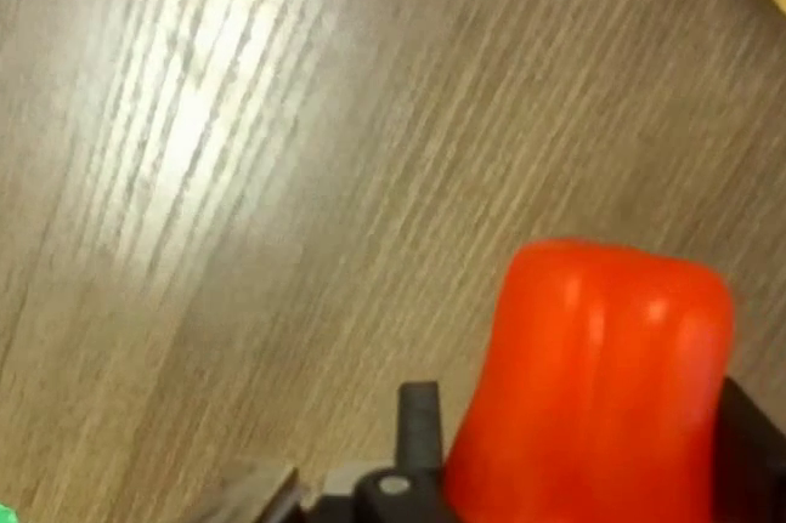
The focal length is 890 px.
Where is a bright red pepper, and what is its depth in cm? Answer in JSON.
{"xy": [581, 458], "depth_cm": 14.7}
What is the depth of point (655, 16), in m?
0.225
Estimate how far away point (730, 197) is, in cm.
23.8
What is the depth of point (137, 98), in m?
0.243
